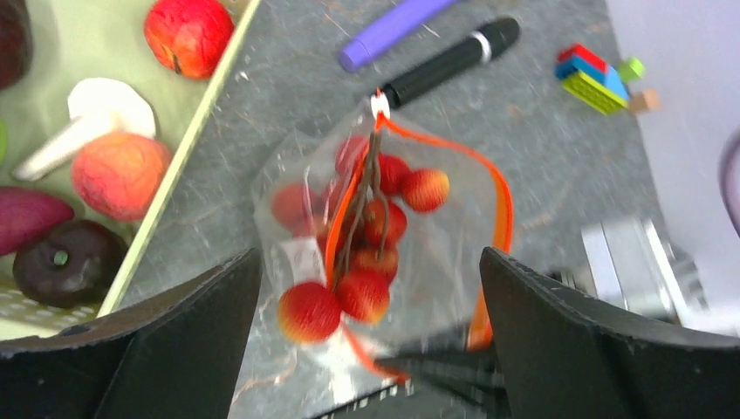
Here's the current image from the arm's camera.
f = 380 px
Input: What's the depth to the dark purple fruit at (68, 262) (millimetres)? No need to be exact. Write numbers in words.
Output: Two hundred forty-three millimetres.
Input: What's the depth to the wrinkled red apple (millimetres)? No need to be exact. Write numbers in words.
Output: Two hundred eighty-four millimetres.
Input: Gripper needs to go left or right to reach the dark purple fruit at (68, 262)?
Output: Left.
